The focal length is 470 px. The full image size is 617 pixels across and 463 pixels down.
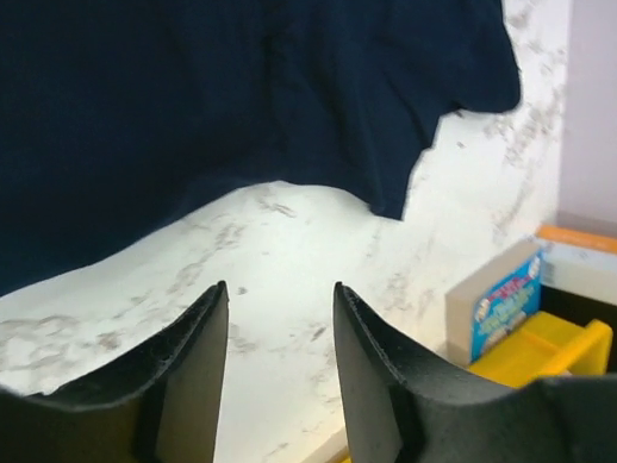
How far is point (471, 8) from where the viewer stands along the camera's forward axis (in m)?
0.326

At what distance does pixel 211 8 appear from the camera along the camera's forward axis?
0.700 ft

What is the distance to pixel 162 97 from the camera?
211 millimetres

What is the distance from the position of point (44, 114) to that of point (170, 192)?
6.4 centimetres

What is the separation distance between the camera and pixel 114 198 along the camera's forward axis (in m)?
0.209

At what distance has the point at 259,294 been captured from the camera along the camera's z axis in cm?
29.7

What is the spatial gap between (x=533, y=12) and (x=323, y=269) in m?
0.290

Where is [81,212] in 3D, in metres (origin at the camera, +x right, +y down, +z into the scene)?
(-0.101, -0.008, 0.201)

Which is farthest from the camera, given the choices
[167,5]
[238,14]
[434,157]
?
[434,157]

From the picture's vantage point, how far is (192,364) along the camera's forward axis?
8.8 cm

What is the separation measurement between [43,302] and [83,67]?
0.368ft

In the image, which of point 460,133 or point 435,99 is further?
point 460,133

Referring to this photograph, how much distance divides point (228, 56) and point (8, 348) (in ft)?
0.574

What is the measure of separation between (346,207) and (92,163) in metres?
0.174

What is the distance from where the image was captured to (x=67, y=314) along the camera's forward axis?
225 mm

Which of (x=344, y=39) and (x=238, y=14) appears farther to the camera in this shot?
(x=344, y=39)

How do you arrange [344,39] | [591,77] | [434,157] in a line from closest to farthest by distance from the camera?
1. [344,39]
2. [434,157]
3. [591,77]

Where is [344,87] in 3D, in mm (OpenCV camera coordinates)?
(21, -83, 268)

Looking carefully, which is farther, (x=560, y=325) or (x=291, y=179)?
(x=560, y=325)

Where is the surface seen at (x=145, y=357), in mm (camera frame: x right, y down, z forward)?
(-31, 24, 88)

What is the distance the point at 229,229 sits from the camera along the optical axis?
0.271 m

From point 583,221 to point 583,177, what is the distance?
1.97 inches

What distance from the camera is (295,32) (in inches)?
9.68
